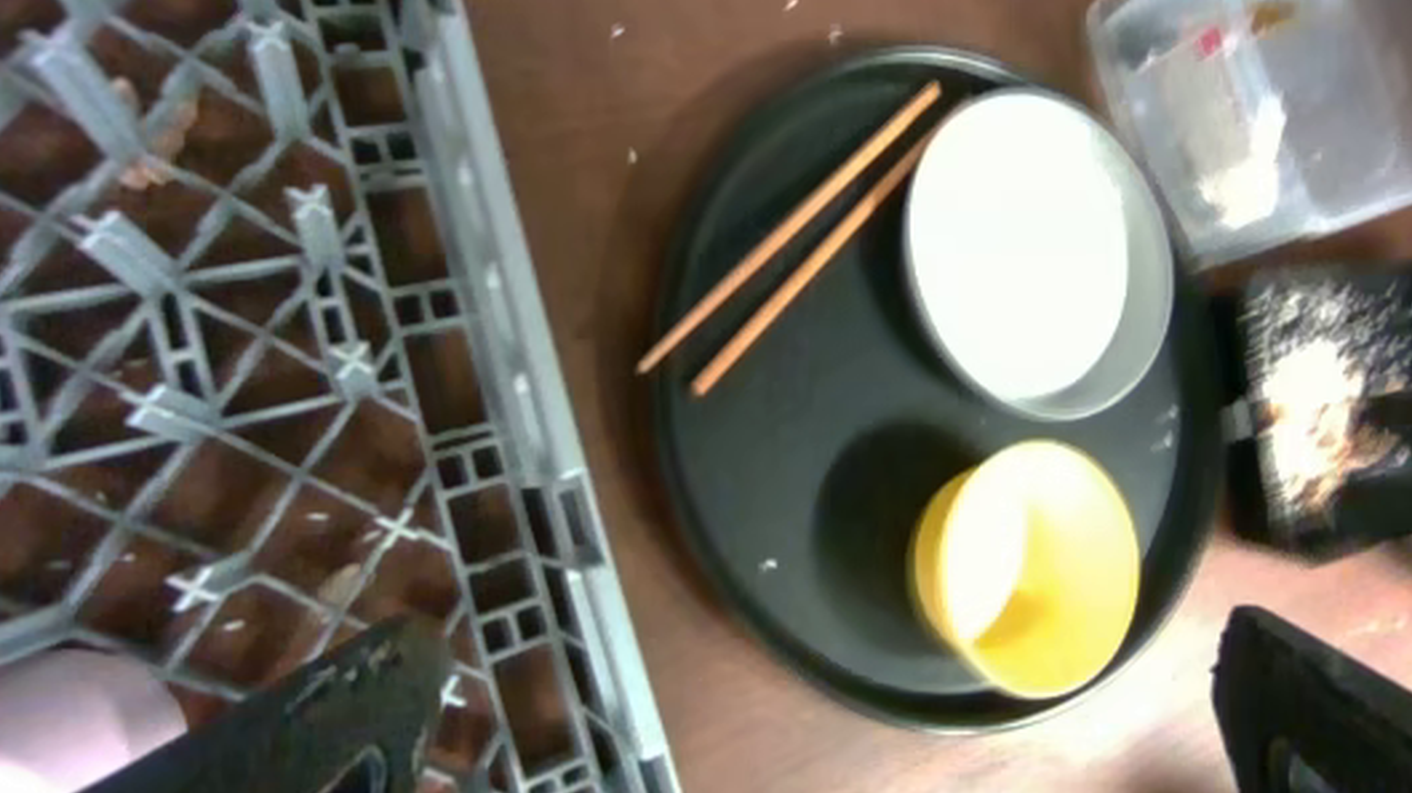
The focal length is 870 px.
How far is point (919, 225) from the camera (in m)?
0.461
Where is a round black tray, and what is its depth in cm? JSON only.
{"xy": [810, 455], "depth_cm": 42.9}
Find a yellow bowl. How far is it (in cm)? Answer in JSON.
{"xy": [1023, 554], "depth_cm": 47.0}
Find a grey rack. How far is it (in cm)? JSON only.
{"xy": [281, 468], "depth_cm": 32.6}
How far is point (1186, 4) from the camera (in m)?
0.504
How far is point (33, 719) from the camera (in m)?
0.231
